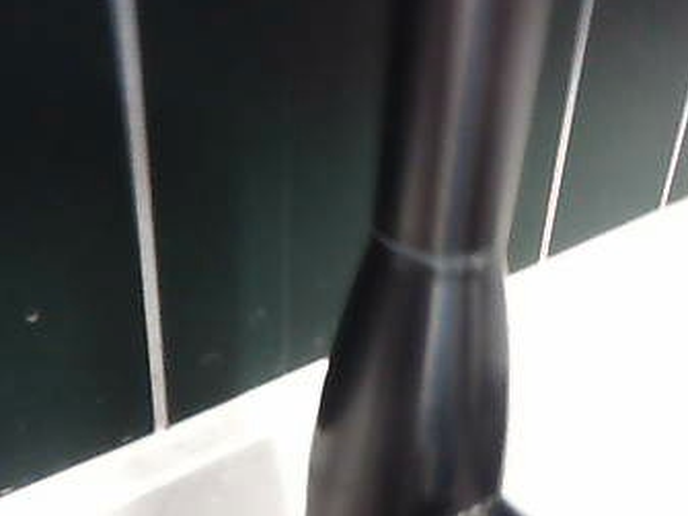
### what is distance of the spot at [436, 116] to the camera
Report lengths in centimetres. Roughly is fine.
14 centimeters

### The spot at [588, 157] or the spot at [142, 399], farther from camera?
the spot at [588, 157]

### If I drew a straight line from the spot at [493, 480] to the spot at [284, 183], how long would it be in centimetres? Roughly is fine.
10 centimeters

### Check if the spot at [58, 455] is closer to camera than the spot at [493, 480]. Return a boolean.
false

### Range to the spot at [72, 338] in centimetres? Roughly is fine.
22 centimeters

